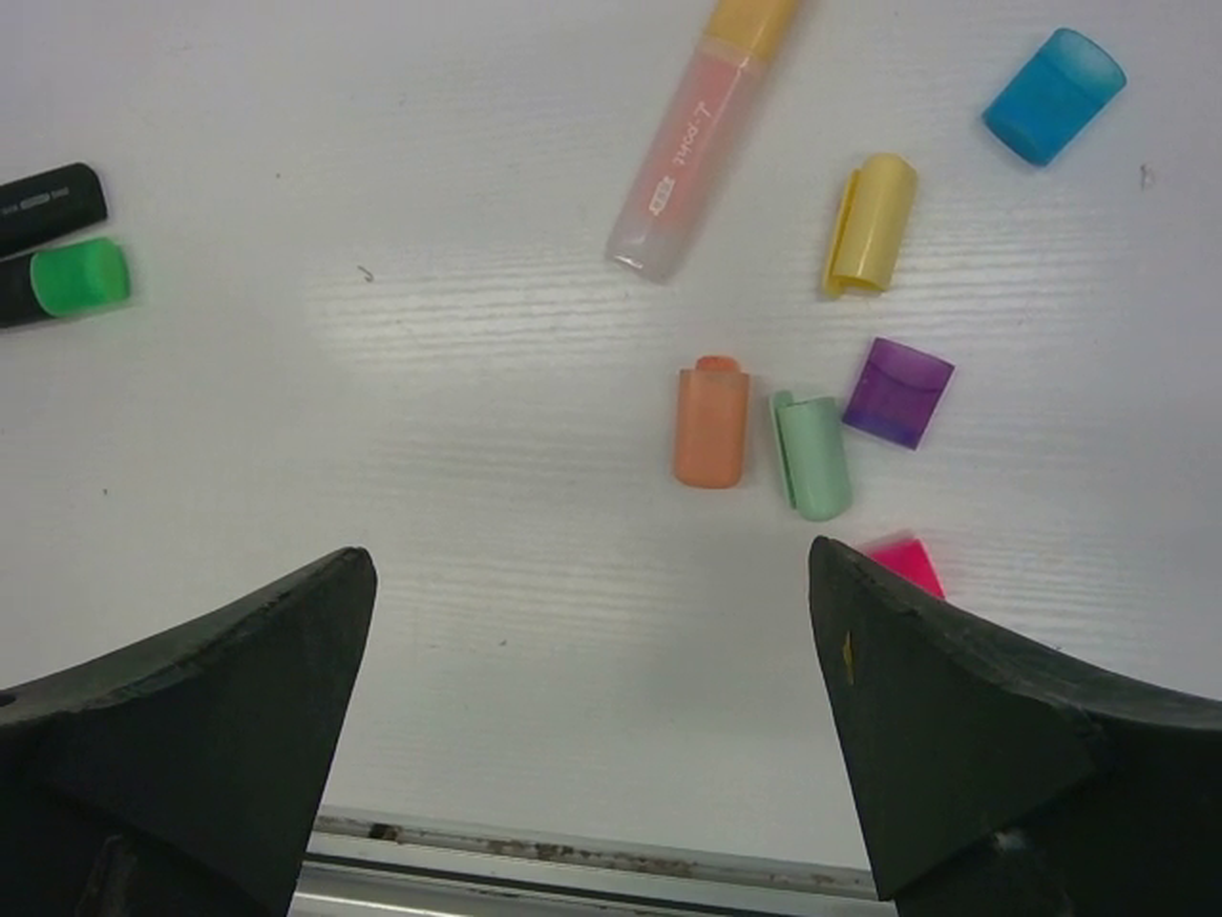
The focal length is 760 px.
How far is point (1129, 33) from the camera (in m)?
0.230
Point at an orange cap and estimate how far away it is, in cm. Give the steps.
Location: (715, 390)
Endpoints: (679, 420), (745, 425)
Size in the image = sqrt((745 - 679)^2 + (425 - 420)^2) = 66 px
Actual size ≈ 2.2 cm
Depth = focal length * actual size / size in the image = 760 * 2.2 / 66 = 25.3 cm
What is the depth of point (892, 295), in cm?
25.2
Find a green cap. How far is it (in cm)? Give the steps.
Location: (83, 277)
Endpoints: (33, 290), (126, 267)
Size in the image = sqrt((126 - 33)^2 + (290 - 267)^2) = 96 px
Actual size ≈ 3.7 cm
Depth = focal length * actual size / size in the image = 760 * 3.7 / 96 = 29.3 cm
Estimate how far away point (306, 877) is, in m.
0.332
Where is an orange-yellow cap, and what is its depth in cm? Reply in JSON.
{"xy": [753, 27], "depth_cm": 23.6}
